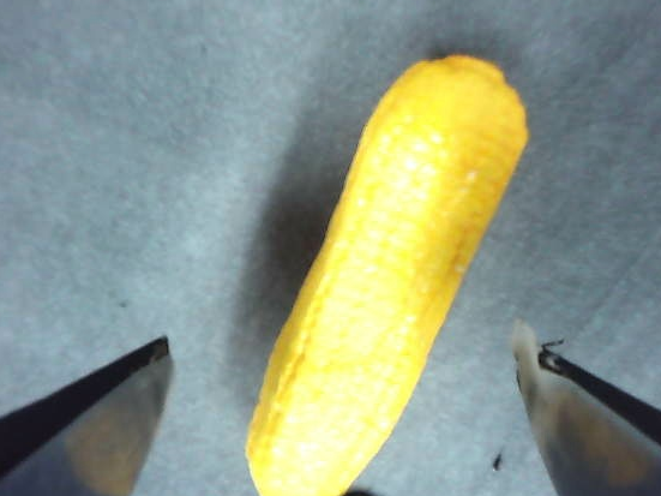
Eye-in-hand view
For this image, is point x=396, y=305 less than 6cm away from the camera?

No

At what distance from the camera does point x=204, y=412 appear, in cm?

17.7cm

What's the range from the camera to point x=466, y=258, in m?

0.140m

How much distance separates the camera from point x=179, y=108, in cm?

16.9cm

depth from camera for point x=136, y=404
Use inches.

4.4in

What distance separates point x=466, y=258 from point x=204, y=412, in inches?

3.9in

